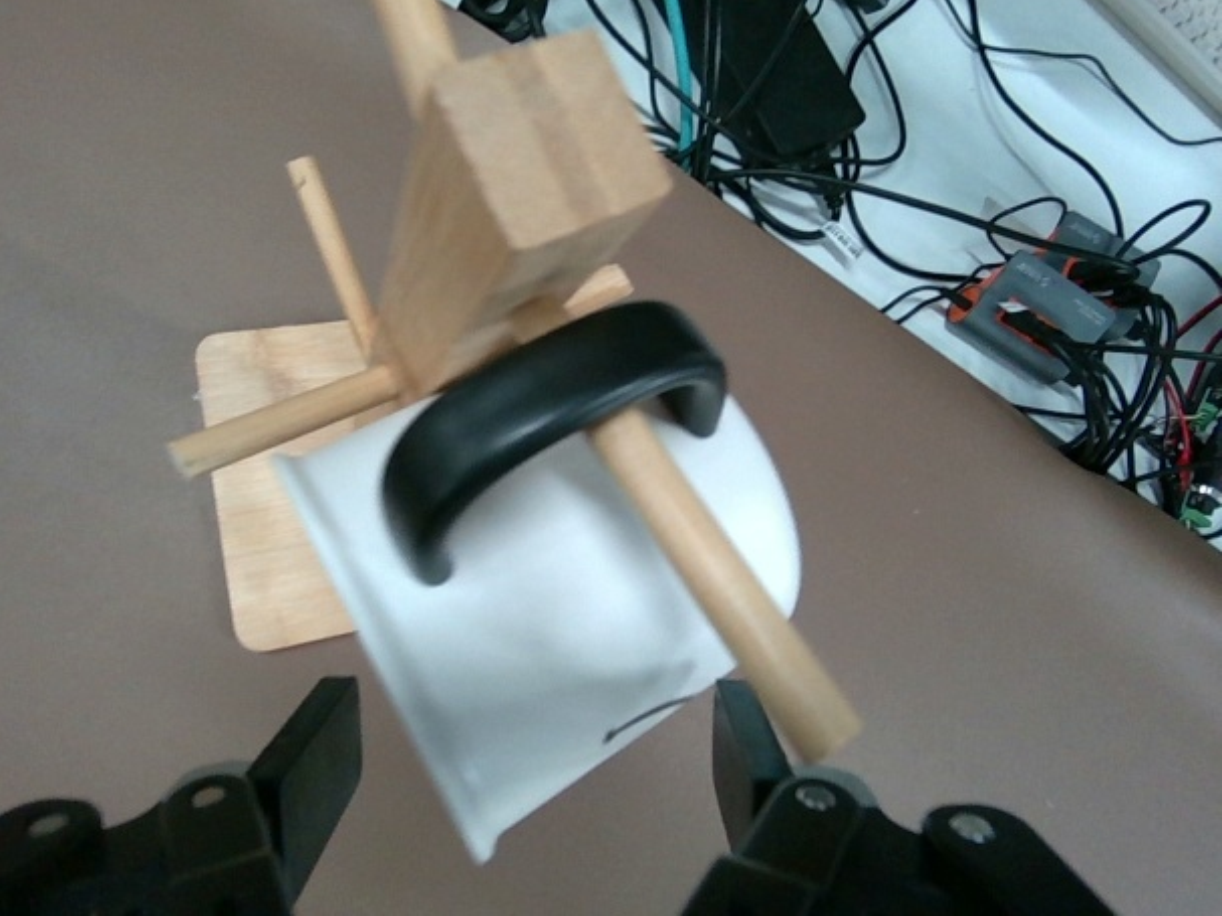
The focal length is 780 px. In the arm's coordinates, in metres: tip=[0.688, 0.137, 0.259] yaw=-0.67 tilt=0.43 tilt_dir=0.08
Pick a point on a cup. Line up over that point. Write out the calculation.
Cup: pixel (580, 617)
Where the gripper would land: (535, 736)
Error right in the picture ≈ 0.000 m
Error up in the picture ≈ 0.026 m
Picture right, in the arm's axes = (cos(yaw), sin(yaw)) = (cos(-0.67), sin(-0.67)) = (0.784, -0.621)
Picture up, in the arm's axes = (-sin(yaw), cos(yaw)) = (0.621, 0.784)
Move = error right × picture right + error up × picture up = 0.000 × (0.784, -0.621) + 0.026 × (0.621, 0.784) = (0.016, 0.020) m
New position = tip + move = (0.688, 0.137) + (0.016, 0.020) = (0.704, 0.157) m
Length of the move = √(0.016² + 0.020²) = 0.026 m
Already lined up (within 0.02 m)? 0.026 ≥ 0.02, so no
